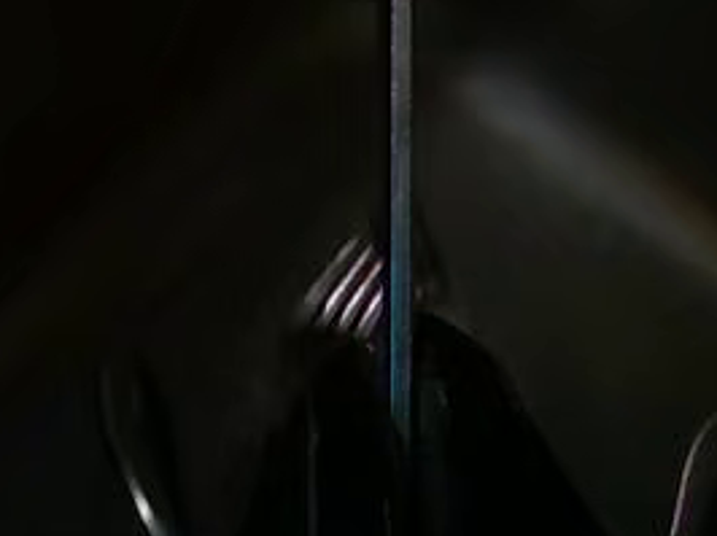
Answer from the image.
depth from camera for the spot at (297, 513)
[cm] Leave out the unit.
7.9
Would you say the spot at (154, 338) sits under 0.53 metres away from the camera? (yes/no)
Yes
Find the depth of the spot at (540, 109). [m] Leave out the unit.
0.362
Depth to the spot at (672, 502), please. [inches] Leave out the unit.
13.7
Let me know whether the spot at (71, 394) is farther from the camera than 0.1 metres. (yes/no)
Yes
